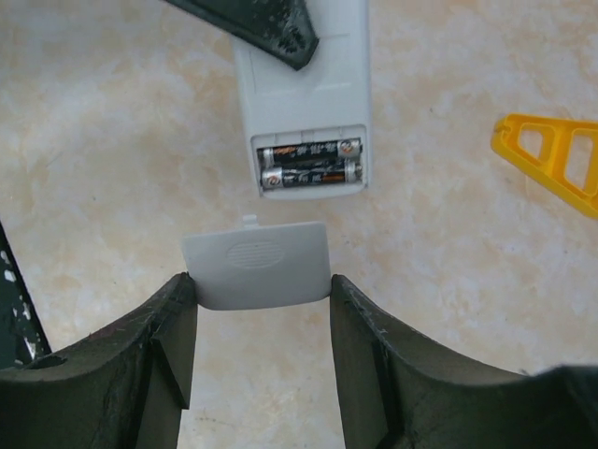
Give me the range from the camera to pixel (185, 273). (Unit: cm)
13.8 cm
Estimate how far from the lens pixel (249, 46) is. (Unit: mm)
153 mm
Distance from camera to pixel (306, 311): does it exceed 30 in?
no
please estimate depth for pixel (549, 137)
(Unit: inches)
16.0 in
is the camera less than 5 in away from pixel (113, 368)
yes
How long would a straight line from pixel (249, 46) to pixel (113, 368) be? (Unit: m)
0.127 m
